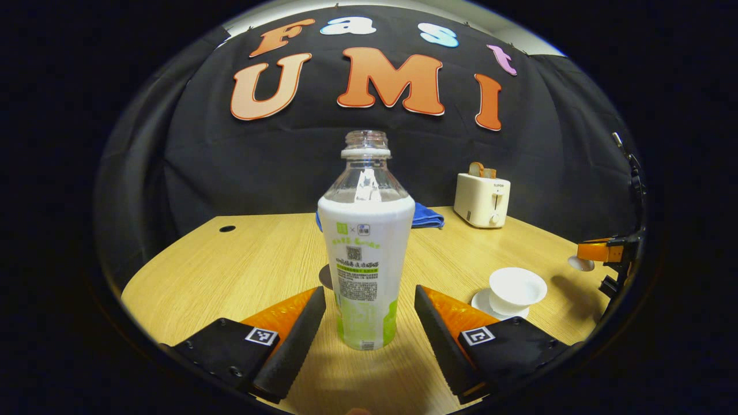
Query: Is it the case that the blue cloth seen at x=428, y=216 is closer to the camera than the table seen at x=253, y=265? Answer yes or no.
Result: No
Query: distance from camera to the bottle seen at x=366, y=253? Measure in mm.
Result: 100 millimeters
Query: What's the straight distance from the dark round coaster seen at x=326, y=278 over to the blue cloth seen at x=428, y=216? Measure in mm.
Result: 370 millimeters
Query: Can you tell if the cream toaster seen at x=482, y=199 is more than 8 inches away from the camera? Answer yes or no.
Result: Yes
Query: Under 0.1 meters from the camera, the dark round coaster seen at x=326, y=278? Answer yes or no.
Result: No
